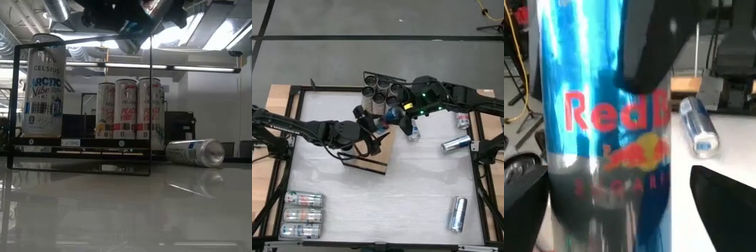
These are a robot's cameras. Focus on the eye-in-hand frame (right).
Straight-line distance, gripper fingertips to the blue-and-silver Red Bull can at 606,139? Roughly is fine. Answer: approx. 4 centimetres
